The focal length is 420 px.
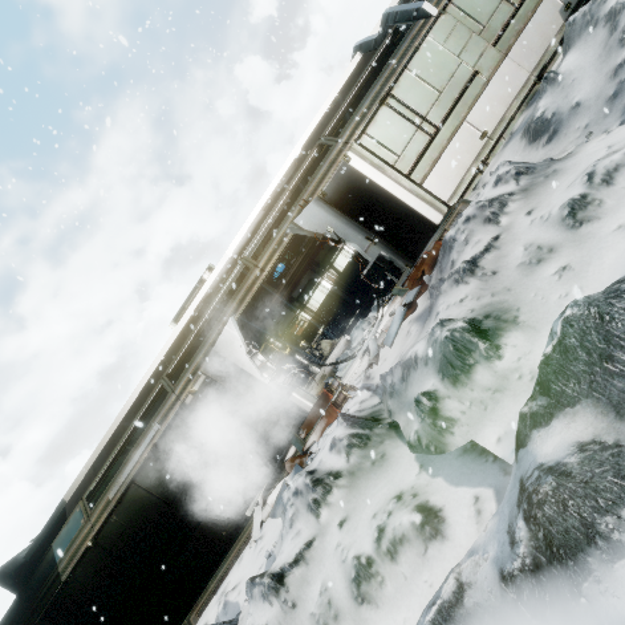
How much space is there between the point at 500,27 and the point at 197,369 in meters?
10.6

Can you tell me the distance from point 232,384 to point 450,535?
21.1ft

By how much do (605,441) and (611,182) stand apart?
137 inches

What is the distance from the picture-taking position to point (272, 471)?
9096 millimetres

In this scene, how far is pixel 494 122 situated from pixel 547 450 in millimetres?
8998

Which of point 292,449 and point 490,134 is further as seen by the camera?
point 490,134

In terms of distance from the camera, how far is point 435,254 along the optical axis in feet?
26.8

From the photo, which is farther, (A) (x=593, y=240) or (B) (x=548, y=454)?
(A) (x=593, y=240)

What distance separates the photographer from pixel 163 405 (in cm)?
1021

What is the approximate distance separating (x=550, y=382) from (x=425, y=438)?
180 cm

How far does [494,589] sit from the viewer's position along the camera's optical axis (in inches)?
121

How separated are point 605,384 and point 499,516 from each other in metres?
1.43

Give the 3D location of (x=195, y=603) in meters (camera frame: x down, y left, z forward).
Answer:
(6.30, 2.52, 8.87)

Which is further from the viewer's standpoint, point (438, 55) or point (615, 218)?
point (438, 55)

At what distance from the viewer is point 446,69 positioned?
10053 mm

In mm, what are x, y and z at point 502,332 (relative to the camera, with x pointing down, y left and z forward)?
(244, -2241, 4877)

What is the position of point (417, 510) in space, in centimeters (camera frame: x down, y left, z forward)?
(204, -108, 417)

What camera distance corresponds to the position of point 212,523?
943cm

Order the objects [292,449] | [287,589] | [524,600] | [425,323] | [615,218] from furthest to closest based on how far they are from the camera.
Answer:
[292,449]
[425,323]
[287,589]
[615,218]
[524,600]

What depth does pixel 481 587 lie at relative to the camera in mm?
3183

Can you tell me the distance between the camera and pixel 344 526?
501cm

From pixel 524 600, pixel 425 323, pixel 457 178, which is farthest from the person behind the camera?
pixel 457 178

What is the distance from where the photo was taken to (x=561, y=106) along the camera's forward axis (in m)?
7.44
